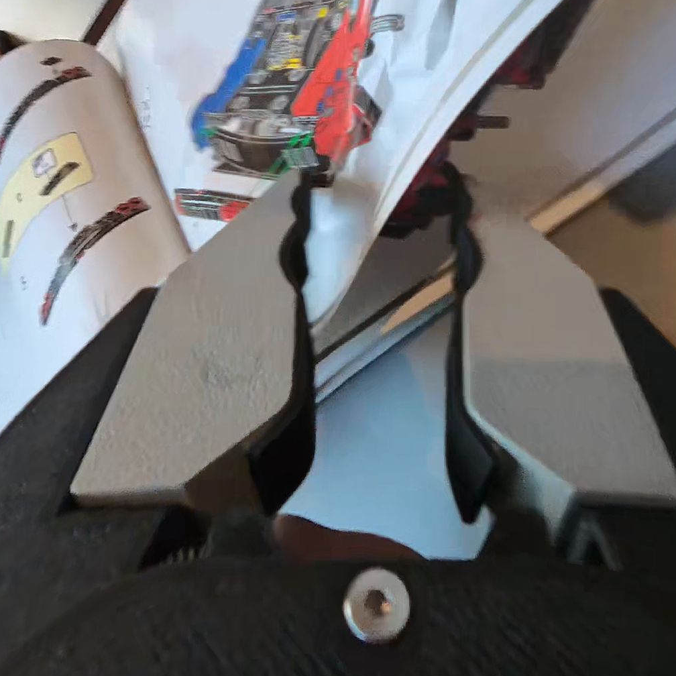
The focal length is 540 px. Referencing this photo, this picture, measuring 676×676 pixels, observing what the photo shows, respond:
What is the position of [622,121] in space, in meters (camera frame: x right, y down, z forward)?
(0.079, -0.061, 0.134)

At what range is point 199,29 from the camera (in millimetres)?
201

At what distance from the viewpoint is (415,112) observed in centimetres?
11.6

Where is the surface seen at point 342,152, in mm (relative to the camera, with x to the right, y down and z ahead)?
(2, -53, 144)

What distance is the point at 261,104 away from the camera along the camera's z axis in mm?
179

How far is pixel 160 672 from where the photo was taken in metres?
0.05

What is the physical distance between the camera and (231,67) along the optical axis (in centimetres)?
19.0

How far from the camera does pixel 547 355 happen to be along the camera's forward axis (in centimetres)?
8.0

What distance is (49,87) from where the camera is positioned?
21.3 cm

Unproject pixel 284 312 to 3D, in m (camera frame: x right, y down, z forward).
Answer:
(-0.008, -0.006, 0.090)

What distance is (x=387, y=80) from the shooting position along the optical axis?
5.00 inches

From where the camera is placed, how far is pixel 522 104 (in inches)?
5.74
